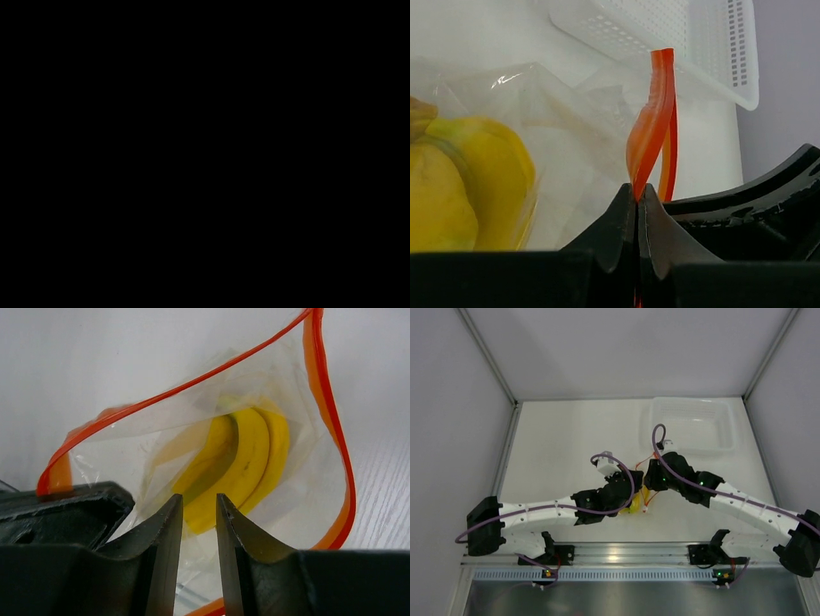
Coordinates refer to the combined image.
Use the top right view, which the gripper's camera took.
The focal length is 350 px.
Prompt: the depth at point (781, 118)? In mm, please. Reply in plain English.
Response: Point (781, 118) lies at roughly 650 mm from the camera.

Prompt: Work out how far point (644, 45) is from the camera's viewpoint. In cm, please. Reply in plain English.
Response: Point (644, 45) has a depth from the camera of 36.0 cm.

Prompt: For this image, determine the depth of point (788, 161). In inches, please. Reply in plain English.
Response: In camera coordinates, point (788, 161) has a depth of 6.9 in.

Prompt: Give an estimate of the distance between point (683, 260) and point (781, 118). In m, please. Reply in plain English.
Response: A string stretched from point (683, 260) to point (781, 118) would measure 0.658 m.

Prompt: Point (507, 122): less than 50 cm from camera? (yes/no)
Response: yes

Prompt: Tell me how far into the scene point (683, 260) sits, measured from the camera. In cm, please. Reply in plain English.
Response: The z-distance from the camera to point (683, 260) is 7.5 cm.

